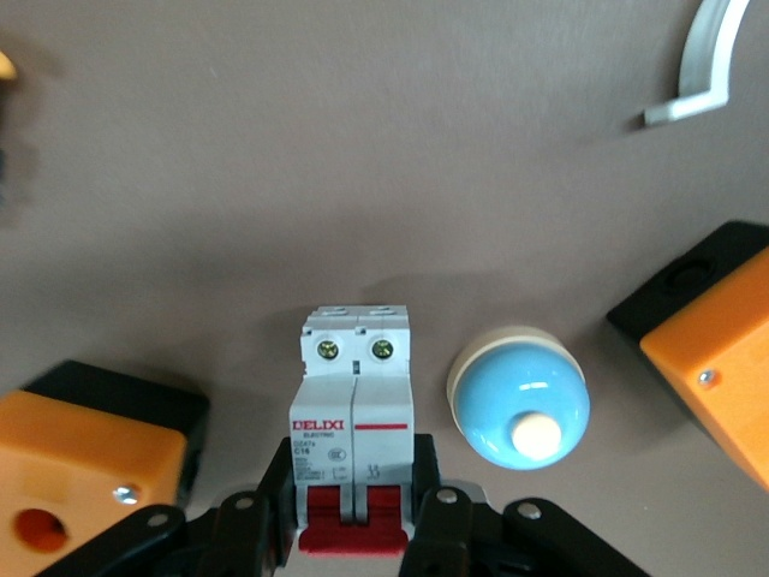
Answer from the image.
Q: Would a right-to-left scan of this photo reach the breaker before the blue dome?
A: no
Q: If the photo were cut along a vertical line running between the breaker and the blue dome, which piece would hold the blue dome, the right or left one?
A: right
